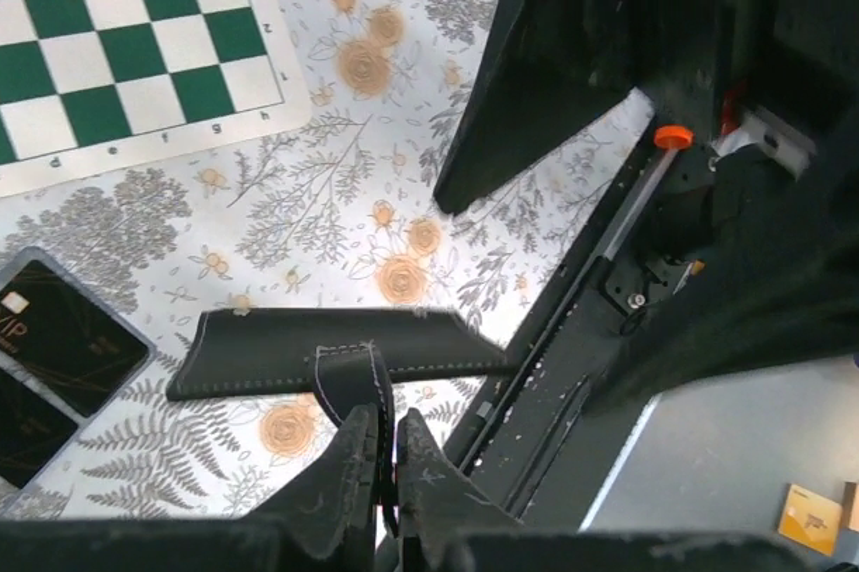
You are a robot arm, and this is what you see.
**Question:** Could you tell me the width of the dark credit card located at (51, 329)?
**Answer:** 5.4 cm

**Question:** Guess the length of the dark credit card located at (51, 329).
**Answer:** 8.7 cm

